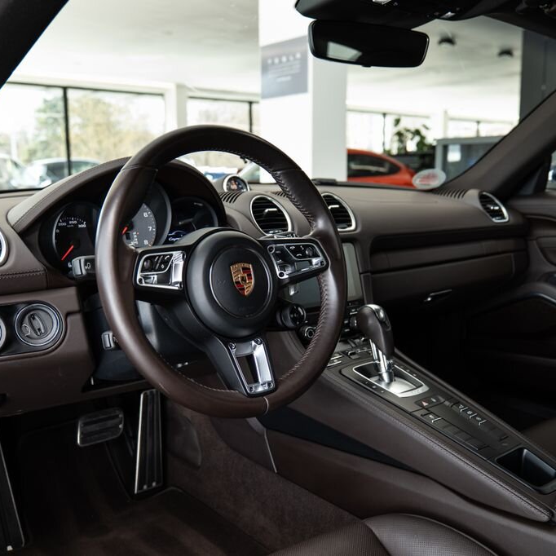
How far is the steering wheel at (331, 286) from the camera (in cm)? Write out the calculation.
Edge pixels: (216, 125), (216, 417)
Real span ≈ 36.6 cm
Span in pixels = 417 − 125 = 292 px
Focal length ≈ 560 px
Distance from the camera = focal length × real span ÷ span in pixels = 560 × 36.6 ÷ 292 = 70.2 cm
